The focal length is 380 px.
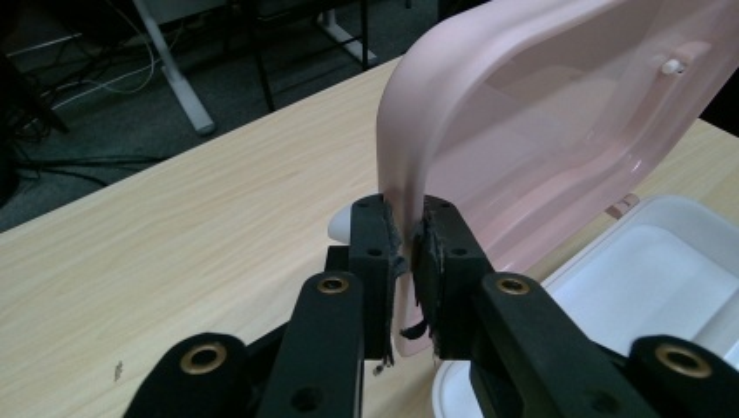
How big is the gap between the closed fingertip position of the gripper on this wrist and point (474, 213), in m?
0.096

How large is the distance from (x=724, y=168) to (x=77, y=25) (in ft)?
7.265

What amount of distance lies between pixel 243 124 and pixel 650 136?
142.3 cm

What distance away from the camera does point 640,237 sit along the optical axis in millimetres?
254

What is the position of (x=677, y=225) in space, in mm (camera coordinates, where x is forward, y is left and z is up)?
(248, -203, -11)

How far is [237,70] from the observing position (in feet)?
5.458

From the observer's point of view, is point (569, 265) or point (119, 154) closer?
point (569, 265)

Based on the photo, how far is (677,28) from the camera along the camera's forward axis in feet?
0.610

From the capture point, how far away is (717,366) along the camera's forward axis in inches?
2.11

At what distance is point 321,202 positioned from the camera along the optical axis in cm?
41.2

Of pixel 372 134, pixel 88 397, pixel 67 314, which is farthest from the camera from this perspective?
pixel 372 134

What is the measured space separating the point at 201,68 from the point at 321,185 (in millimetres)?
1543

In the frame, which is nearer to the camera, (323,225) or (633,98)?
(633,98)

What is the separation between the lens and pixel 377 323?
78mm

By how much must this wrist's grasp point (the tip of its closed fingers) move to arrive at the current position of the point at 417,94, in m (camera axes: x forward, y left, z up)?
(-0.027, -0.001, 0.034)

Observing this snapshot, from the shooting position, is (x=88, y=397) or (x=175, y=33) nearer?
(x=88, y=397)

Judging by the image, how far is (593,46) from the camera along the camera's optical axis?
6.70 inches

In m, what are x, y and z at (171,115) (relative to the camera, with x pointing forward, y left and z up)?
(1.494, 0.785, 0.371)

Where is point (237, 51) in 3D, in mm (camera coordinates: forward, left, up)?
(1746, 610, 732)

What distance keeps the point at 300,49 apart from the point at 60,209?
4.950 ft

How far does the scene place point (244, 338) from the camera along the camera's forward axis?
324 mm

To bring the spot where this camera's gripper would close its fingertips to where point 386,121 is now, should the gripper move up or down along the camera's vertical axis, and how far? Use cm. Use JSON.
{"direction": "up", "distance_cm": 3.0}

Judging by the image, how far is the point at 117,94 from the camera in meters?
1.587

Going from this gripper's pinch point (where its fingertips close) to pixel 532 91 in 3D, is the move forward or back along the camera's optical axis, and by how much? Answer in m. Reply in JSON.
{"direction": "forward", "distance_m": 0.050}

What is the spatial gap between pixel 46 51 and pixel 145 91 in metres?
0.564

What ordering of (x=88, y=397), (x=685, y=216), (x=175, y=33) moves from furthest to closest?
(x=175, y=33)
(x=88, y=397)
(x=685, y=216)

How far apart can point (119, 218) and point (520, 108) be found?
416 millimetres
